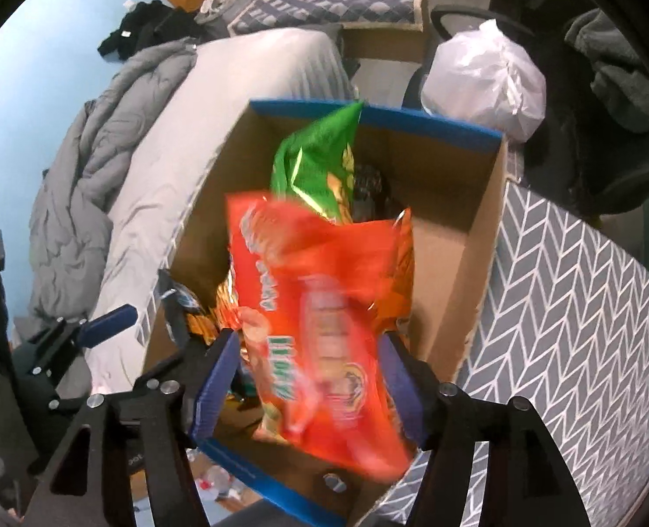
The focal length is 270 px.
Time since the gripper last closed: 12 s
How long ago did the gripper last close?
12 seconds ago

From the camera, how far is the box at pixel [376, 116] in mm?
about 177 millimetres

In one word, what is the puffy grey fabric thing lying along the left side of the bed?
Blanket

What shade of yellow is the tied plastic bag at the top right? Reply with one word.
White

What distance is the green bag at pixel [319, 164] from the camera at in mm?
about 161 millimetres

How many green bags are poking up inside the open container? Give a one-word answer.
One

